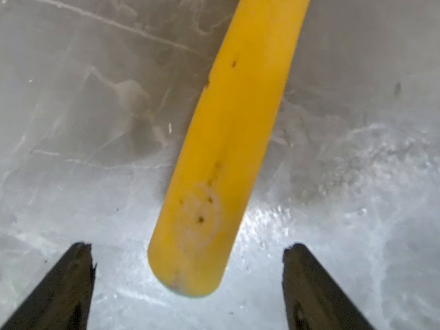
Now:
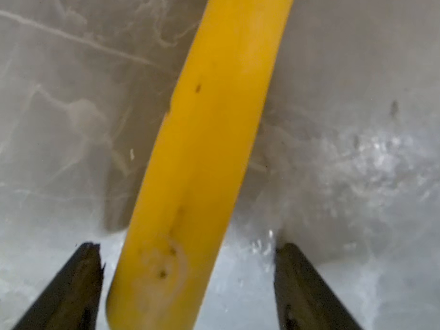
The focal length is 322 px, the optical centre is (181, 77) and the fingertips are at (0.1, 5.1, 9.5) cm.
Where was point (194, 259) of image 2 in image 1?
[227, 208]
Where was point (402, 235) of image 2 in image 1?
[406, 203]
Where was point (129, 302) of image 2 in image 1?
[171, 245]
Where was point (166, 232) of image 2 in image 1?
[205, 183]
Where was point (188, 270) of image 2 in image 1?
[222, 218]
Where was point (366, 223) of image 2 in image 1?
[374, 191]
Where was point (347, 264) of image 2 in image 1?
[357, 229]
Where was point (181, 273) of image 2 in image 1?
[216, 219]
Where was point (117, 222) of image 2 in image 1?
[155, 188]
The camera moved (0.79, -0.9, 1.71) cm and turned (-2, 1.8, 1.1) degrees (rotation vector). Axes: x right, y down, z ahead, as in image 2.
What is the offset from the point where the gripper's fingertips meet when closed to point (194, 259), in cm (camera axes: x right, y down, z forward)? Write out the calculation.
In image 1: (227, 208)
Lens distortion: small
Without the rotation = (227, 208) rotated by (2, -1.8, -1.1) degrees = (219, 194)
Disparity in y = 194 − 259 = -65 px
Pixels from centre = 194 − 77 = 117 px
Depth = (focal length × move down − pixels from centre × move ahead) / disparity = (322 × (-0.9) − 117 × 1.71) / (-65) = (-289.8 − 200.07) / (-65) = -489.87 / (-65) = 7.5 cm
Right of the camera ≈ 0.3 cm
Down from the camera ≈ 4.0 cm
From the fingertips = (right, down, depth) − fingertips = (0.3, 4.0, 7.5) − (0.1, 5.1, 9.5) = (0.2, -1.1, -2.0) cm
Would closing now pinch that exact spot? no
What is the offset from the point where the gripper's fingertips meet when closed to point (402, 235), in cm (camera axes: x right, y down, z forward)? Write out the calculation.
In image 1: (406, 203)
Lens distortion: small
Without the rotation = (406, 203) rotated by (2, -1.8, -1.1) degrees = (391, 184)
Disparity in y = 184 − 235 = -51 px
Pixels from centre = 184 − 77 = 107 px
Depth = (focal length × move down − pixels from centre × move ahead) / disparity = (322 × (-0.9) − 107 × 1.71) / (-51) = (-289.8 − 182.97) / (-51) = -472.77 / (-51) = 9.3 cm
Right of the camera ≈ 6.4 cm
Down from the camera ≈ 4.2 cm
From the fingertips = (right, down, depth) − fingertips = (6.4, 4.2, 9.3) − (0.1, 5.1, 9.5) = (6.3, -0.9, -0.2) cm
Would closing now pinch that exact spot? no
